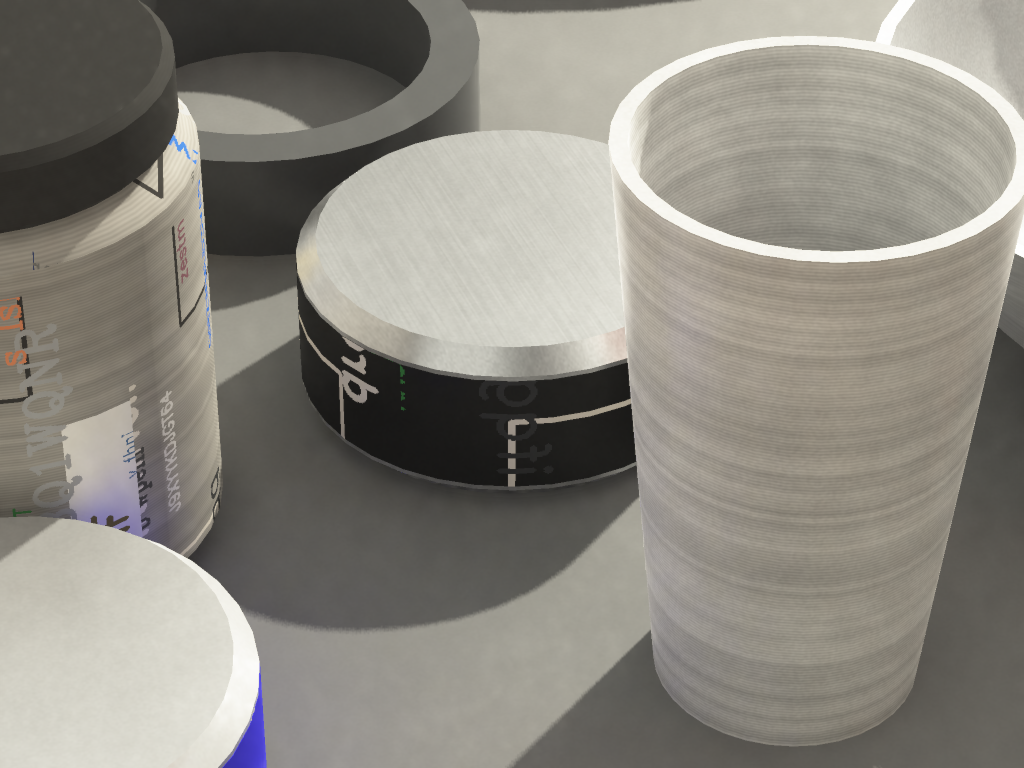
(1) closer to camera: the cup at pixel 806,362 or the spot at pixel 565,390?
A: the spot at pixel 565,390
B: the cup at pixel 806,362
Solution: B
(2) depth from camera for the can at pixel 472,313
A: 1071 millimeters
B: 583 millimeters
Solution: B
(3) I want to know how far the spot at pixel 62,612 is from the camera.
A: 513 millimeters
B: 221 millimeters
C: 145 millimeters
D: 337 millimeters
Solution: A
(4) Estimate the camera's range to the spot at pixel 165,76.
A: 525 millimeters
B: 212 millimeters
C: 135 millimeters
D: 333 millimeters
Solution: A
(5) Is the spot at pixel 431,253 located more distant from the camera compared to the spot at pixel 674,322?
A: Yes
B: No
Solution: A
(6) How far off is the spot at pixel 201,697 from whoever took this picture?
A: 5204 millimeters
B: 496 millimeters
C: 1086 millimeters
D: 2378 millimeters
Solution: B
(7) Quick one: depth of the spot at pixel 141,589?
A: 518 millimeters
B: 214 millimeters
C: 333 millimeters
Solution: A
